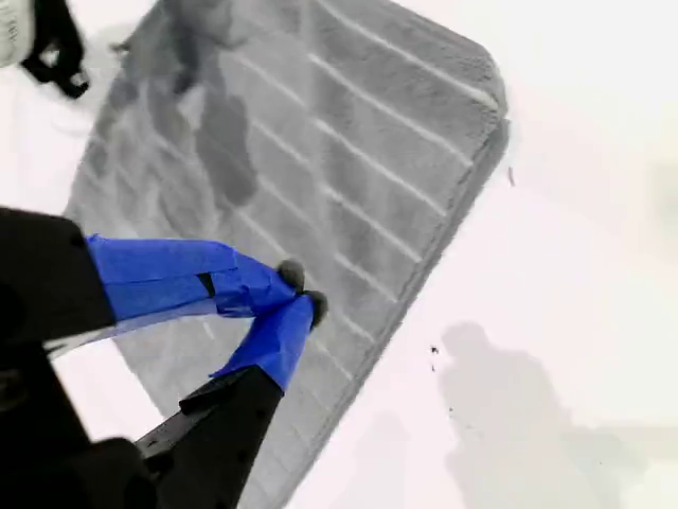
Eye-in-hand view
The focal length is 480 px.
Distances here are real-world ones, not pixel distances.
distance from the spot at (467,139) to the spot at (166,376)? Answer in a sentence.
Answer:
I'd say 0.275 m.
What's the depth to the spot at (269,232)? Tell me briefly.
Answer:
Close to 0.296 m.
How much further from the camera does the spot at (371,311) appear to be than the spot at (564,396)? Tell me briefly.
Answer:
Estimated 0.051 m.
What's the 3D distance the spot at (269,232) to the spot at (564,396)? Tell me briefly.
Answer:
About 0.182 m, straight-line.
